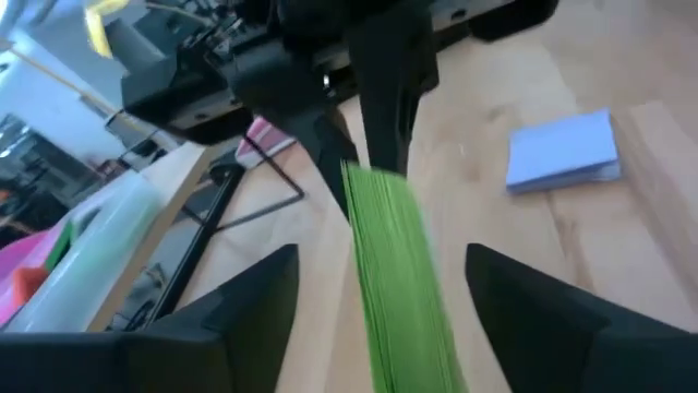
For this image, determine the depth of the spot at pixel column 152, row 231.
29.5 cm
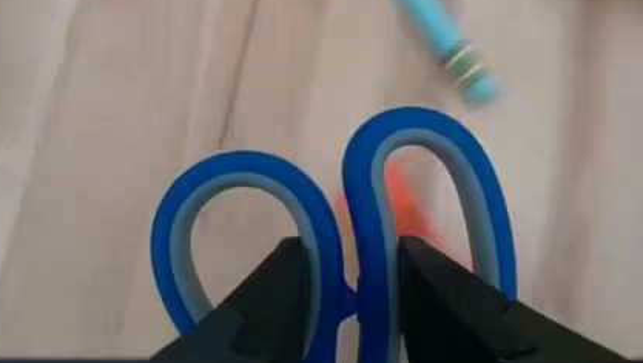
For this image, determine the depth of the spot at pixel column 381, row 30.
17.5 cm
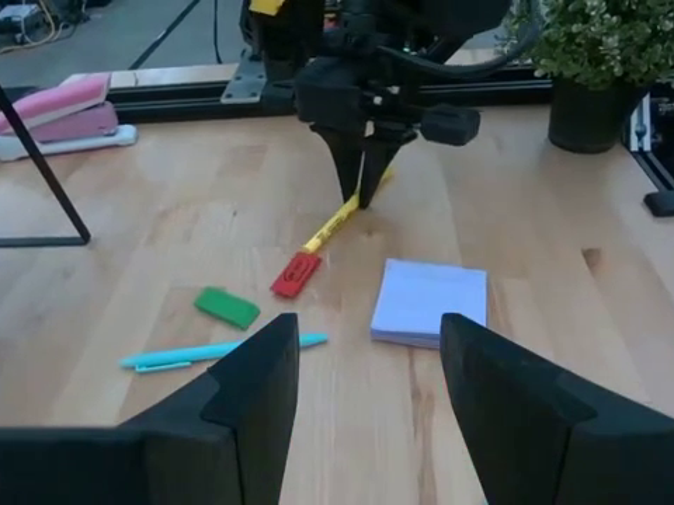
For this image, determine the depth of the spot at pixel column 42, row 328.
34.3 cm
